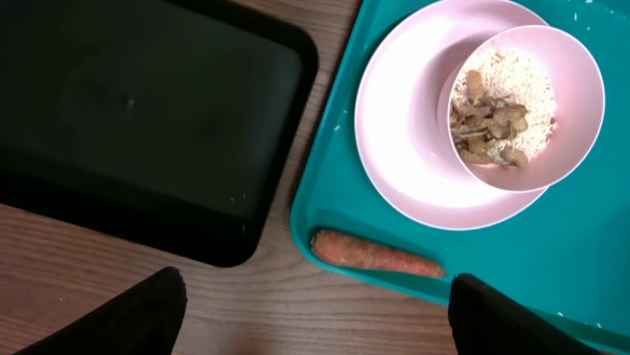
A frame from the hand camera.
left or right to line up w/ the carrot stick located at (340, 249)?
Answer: right
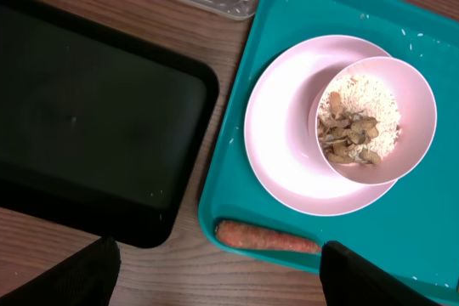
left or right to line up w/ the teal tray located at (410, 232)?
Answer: right
